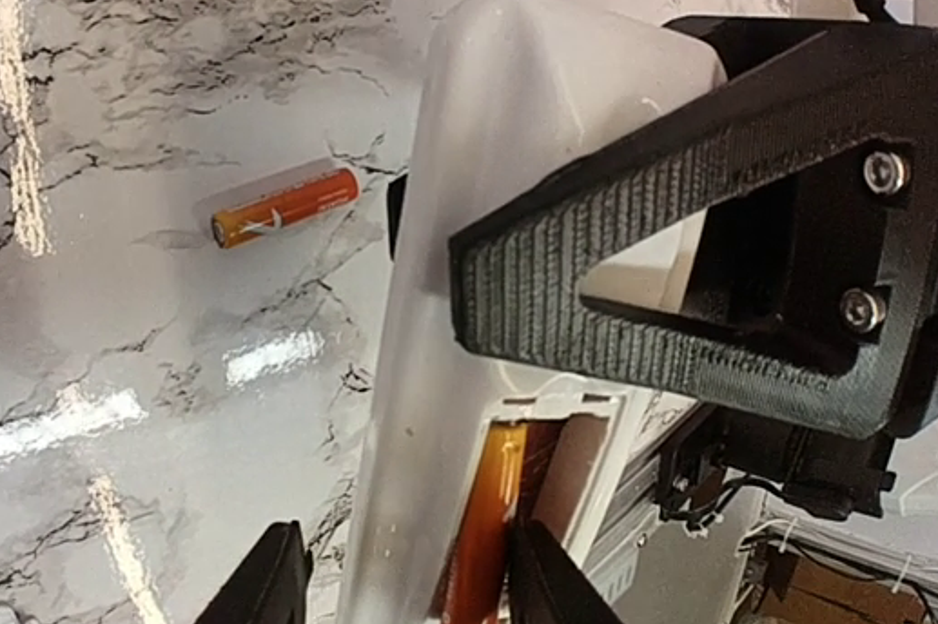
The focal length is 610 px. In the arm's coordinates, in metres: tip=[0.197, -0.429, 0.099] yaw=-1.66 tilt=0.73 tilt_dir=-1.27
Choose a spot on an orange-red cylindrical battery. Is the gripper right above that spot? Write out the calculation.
Orange-red cylindrical battery: pixel (483, 528)
Where the gripper would land: (406, 550)
Error right in the image ≈ 0.009 m
Error up in the image ≈ 0.006 m
Image right, in the arm's axes = (cos(yaw), sin(yaw)) = (cos(-1.66), sin(-1.66)) = (-0.089, -0.996)
Image up, in the arm's axes = (-sin(yaw), cos(yaw)) = (0.996, -0.089)
Move = error right × image right + error up × image up = 0.009 × (-0.089, -0.996) + 0.006 × (0.996, -0.089) = (0.005, -0.009) m
Goal = tip + move = (0.197, -0.429) + (0.005, -0.009) = (0.202, -0.438) m
Distance to move = √(0.005² + (-0.009)²) = 0.010 m
Lined up (within 0.02 m)? 0.010 < 0.02, so yes
